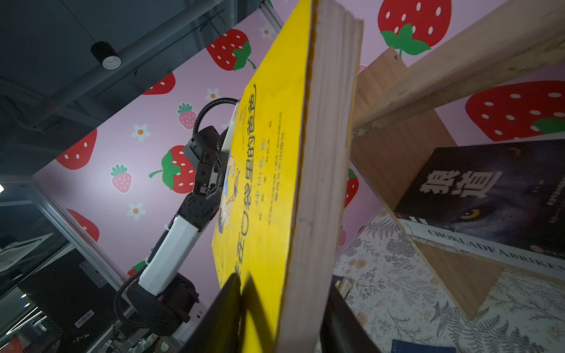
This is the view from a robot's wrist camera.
What's the camera's distance to the spot at pixel x=340, y=139? Measure in inches.

2.5 inches

What's the camera's distance to the spot at pixel x=278, y=221? Measure in inches.

2.7 inches

What's the camera's distance to the spot at pixel x=405, y=189? Measure in inches.

14.3 inches

What's the camera's distance to the spot at pixel x=75, y=93? Measure in inches.

75.8 inches

What's the camera's distance to the spot at pixel x=486, y=238? Measure in inches.

8.9 inches

